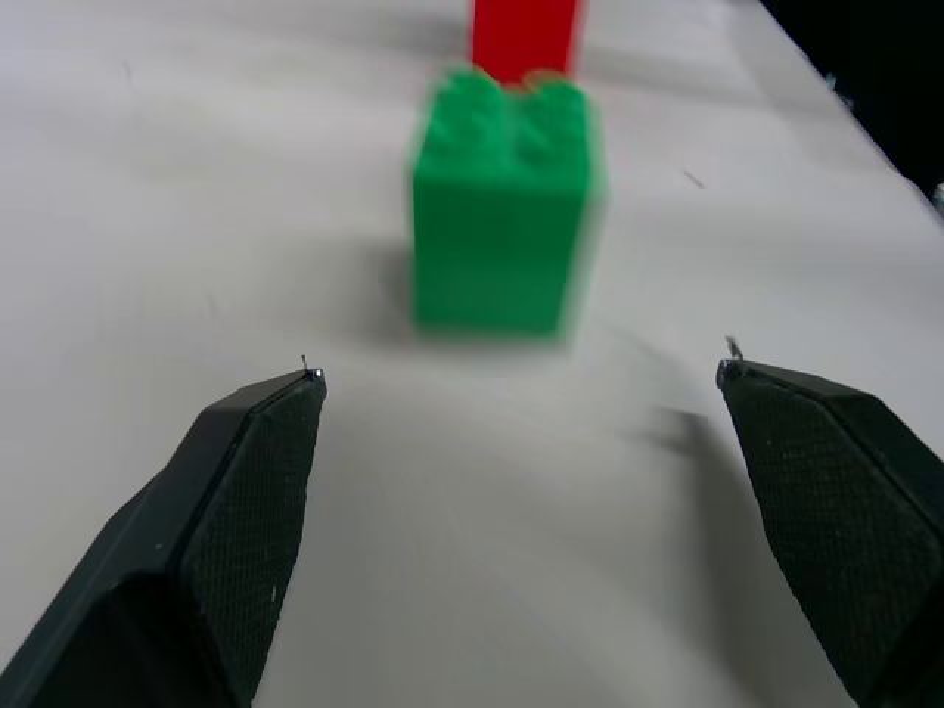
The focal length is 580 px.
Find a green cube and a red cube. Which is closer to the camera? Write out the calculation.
Green cube: at (505, 221), depth ≈ 9.2 cm
Red cube: at (527, 34), depth ≈ 15.5 cm
Compare the depths: 9.2 < 15.5
Closer: green cube
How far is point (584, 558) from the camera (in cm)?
8.5
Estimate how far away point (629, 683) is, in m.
0.07
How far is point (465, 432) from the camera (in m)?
0.10
